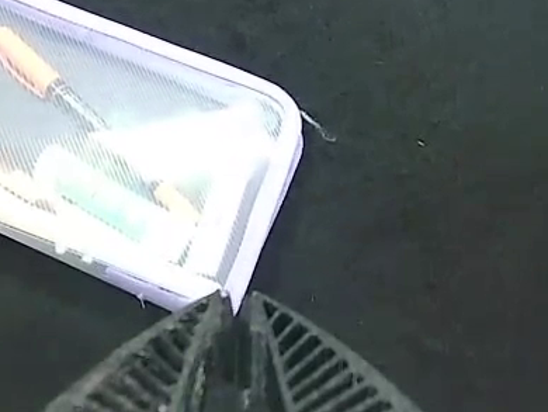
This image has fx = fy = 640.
Operator: Which one is less deep in the scene, the point at (364,21) or the pouch at (75,128)? Tell me briefly.
Robot: The pouch at (75,128) is the nearer one.
Operator: Quick sanity check: the point at (3,141) more than 9.3 inches out from the camera? (Y/N)
Robot: Y
Operator: Is the point at (401,159) in excess of 9.5 inches from the lens? (Y/N)
Robot: Y
Operator: What is the depth separation between the point at (190,169) and the point at (99,2), the farther of the two (inches)? Tell me briefly.
Robot: Estimated 2.5 inches.
Operator: depth of the point at (526,335)
In inches, please. Tell me briefly.
Robot: Roughly 13.4 inches.
